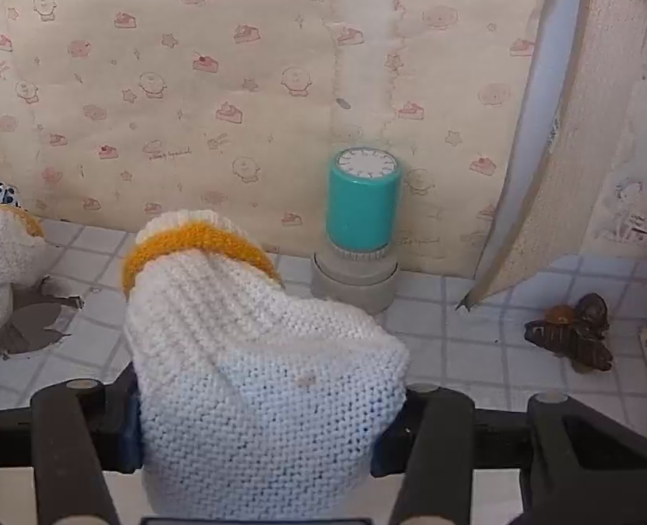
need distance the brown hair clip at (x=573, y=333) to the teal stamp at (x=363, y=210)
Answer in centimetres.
9.6 cm

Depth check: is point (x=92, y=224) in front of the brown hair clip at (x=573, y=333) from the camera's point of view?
No

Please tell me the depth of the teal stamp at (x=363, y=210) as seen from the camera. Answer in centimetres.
21.3 cm

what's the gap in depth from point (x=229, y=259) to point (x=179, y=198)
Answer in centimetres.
13.5 cm

